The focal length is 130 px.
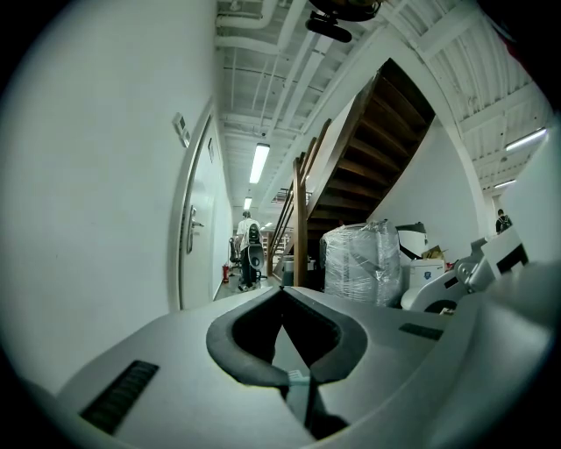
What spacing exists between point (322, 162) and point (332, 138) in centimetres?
51.4

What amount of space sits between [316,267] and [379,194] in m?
2.058

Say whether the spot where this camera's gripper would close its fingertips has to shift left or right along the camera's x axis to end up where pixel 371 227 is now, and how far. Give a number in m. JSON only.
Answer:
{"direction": "right", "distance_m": 0.950}

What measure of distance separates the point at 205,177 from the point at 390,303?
2622 mm

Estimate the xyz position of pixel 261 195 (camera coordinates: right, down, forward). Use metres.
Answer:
(-0.601, -0.808, 3.759)

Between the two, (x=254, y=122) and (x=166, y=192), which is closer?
(x=166, y=192)

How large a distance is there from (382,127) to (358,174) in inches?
35.08

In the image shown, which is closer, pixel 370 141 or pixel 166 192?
pixel 166 192

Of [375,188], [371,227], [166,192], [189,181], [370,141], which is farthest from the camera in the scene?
[375,188]

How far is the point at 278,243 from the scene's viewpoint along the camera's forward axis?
10.014 ft

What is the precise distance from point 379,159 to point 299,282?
2545mm

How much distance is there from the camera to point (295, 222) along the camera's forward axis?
98.27 inches

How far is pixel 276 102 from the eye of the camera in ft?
5.300

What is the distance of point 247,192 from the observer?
11.729ft

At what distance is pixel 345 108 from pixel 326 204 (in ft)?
5.422

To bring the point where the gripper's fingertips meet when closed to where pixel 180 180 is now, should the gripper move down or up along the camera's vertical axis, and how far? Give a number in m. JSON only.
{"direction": "up", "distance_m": 0.397}

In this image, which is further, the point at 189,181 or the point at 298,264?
the point at 298,264

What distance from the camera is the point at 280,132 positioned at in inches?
86.03

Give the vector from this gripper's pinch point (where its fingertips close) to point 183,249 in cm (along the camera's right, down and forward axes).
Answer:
(-87.5, 18.1, 88.4)

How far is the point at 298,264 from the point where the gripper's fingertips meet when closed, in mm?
2344

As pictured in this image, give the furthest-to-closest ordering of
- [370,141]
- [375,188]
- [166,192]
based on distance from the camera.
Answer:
[375,188]
[370,141]
[166,192]

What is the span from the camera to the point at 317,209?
2536mm

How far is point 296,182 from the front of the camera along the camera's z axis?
2.635 meters

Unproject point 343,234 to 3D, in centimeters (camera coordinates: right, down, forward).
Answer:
(73.9, 14.2, 152.2)

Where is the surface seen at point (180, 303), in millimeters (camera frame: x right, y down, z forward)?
(-805, 639, 792)

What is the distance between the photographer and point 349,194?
7.888ft

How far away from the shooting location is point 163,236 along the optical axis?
703 mm
